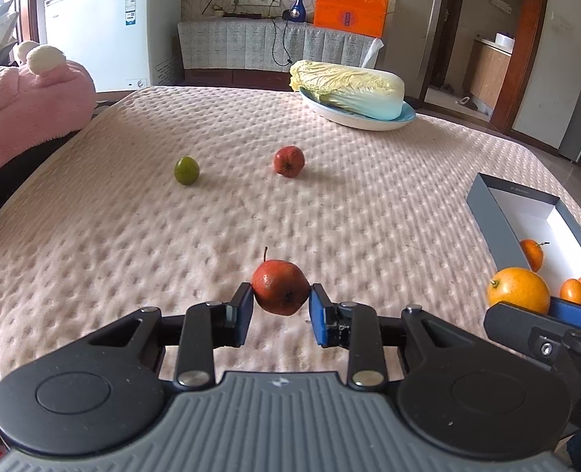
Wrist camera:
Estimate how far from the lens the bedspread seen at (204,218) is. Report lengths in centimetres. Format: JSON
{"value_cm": 25.5}
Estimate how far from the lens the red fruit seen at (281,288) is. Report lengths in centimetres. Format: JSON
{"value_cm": 14.4}
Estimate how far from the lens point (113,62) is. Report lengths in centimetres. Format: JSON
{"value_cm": 130.9}
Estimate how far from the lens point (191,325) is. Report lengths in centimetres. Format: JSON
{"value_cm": 8.5}
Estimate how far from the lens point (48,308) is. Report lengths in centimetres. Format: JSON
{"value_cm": 16.2}
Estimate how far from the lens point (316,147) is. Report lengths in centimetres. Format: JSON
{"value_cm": 37.1}
